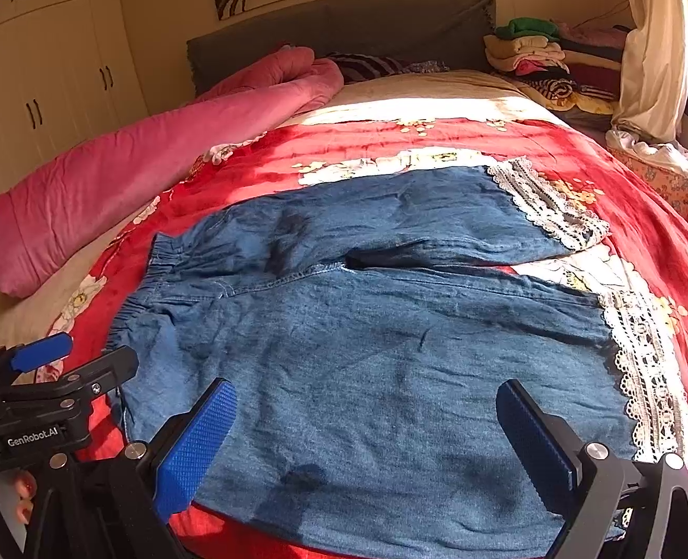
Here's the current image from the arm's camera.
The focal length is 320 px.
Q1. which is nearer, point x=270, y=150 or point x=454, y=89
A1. point x=270, y=150

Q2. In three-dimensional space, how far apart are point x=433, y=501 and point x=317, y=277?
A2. approximately 18.5cm

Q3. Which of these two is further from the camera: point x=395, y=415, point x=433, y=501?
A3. point x=395, y=415

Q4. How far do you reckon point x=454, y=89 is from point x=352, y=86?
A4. approximately 52.5cm

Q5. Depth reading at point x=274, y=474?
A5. approximately 16.7cm

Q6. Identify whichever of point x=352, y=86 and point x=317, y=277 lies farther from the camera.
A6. point x=352, y=86

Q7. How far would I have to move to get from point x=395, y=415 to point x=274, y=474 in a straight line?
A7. approximately 8.4cm

